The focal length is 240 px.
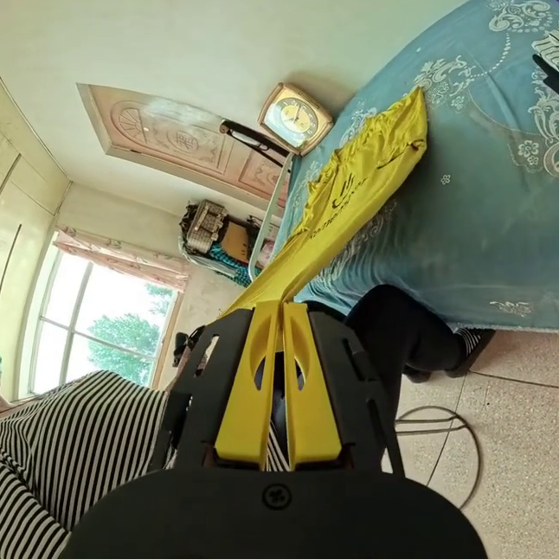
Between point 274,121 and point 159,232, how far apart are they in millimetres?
2354

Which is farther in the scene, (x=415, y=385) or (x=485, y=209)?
(x=415, y=385)

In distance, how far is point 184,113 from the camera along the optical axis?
1.41 meters

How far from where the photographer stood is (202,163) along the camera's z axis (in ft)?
6.58

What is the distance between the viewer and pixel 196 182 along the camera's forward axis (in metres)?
2.19

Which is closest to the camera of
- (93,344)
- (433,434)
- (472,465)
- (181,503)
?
(181,503)

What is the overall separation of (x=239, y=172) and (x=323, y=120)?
3.702ft

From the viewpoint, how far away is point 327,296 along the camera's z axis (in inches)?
28.38

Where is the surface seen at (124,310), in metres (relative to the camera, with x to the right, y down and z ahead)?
(-2.124, 0.368, 2.903)

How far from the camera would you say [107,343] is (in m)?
2.80

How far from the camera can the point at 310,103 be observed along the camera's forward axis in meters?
1.00

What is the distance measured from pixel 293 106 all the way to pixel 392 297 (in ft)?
3.71

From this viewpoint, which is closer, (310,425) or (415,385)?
(310,425)

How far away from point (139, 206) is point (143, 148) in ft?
3.94

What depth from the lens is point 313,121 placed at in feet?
3.63

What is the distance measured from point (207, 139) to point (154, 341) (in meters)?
2.60

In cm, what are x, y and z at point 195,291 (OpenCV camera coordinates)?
(-110.2, 13.5, 305.4)

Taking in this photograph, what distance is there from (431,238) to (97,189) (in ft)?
12.57

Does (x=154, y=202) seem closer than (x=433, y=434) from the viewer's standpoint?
No

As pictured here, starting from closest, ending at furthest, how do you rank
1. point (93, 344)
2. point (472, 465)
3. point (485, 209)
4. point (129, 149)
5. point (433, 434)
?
point (485, 209), point (472, 465), point (433, 434), point (129, 149), point (93, 344)

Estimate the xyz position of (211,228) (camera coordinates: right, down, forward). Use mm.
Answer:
(-692, -527, 2416)

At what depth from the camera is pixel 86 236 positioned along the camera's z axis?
8.507 feet

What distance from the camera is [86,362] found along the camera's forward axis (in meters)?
2.67
